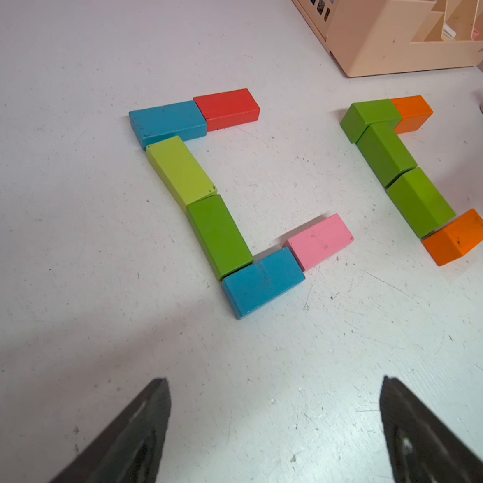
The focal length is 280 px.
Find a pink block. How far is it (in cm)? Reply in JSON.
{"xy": [316, 243], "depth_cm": 23.6}
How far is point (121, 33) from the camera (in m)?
0.292
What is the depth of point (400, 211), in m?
0.300
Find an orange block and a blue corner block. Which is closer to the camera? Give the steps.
Orange block: pixel (448, 244), depth ≈ 27.0 cm
Blue corner block: pixel (272, 275), depth ≈ 21.1 cm
Depths: 21.1 < 27.0
Answer: blue corner block
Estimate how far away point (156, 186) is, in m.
0.231
